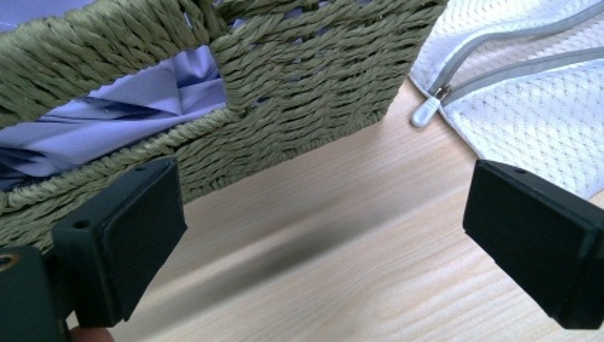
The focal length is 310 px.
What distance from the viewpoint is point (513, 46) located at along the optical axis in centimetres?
20.7

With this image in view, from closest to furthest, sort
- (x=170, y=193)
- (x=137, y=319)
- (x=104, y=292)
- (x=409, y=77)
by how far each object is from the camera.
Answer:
(x=104, y=292), (x=170, y=193), (x=137, y=319), (x=409, y=77)

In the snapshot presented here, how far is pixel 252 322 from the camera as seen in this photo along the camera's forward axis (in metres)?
0.158

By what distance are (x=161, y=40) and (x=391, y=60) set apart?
98 mm

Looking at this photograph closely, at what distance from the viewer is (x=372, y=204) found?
0.581 ft

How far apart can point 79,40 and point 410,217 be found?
163mm

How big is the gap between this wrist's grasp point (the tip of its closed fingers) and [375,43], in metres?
0.055

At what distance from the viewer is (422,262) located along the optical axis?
166mm

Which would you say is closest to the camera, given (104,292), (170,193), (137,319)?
(104,292)

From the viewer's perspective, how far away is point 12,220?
11.3 cm

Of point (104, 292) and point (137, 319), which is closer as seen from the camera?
point (104, 292)

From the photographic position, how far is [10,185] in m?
0.109

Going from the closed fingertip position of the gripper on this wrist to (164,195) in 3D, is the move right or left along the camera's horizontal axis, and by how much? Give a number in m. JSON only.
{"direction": "left", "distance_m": 0.047}

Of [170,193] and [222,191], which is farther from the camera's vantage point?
[222,191]

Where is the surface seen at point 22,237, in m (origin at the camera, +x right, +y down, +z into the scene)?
(-0.119, 0.028, 0.130)

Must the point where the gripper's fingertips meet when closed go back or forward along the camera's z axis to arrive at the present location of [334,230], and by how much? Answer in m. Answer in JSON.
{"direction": "forward", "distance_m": 0.061}

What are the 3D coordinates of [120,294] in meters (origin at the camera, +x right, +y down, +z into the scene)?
(-0.039, 0.026, 0.066)

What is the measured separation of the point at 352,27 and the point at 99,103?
0.323 ft

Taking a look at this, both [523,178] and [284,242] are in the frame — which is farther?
[284,242]

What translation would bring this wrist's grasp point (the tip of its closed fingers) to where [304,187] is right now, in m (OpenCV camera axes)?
(-0.009, 0.007, 0.069)

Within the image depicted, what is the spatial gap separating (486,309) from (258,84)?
157 mm

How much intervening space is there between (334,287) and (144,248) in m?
0.112

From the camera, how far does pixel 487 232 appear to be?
0.088 meters

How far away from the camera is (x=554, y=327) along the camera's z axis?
0.154 m

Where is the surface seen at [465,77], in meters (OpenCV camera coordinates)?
(0.107, -0.061, 0.201)

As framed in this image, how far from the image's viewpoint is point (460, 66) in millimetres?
204
